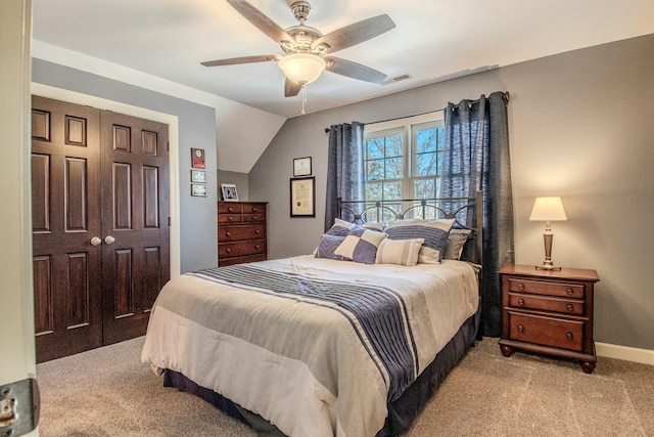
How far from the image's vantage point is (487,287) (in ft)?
10.7

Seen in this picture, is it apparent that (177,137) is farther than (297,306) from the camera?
Yes

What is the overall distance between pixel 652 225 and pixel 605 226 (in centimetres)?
28

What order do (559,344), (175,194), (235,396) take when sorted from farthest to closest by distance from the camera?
(175,194) > (559,344) > (235,396)

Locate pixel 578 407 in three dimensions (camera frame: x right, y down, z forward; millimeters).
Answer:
(1491, 1119, 2016)

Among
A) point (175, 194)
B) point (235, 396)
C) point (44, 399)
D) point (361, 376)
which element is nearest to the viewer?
point (361, 376)

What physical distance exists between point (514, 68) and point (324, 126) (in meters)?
2.26

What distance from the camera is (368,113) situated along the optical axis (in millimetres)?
4180

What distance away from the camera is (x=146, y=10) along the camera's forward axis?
232 centimetres

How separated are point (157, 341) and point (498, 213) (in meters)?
2.99

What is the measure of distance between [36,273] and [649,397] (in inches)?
175

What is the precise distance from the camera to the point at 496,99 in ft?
10.5

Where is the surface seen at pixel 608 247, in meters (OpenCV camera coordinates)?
(2.32, 0.24, 2.80)

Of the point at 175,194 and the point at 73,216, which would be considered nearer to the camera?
the point at 73,216

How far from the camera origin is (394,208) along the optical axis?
3.99m

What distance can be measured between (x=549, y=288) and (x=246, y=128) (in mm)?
3925

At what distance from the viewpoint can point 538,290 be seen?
2.67m

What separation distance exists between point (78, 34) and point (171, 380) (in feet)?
8.75

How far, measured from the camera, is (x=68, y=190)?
9.51ft

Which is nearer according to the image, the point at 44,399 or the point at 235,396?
the point at 235,396

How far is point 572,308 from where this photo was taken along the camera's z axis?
99.7 inches

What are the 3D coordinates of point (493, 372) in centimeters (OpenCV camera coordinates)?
(121, 112, 248)

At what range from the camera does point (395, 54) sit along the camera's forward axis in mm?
2986
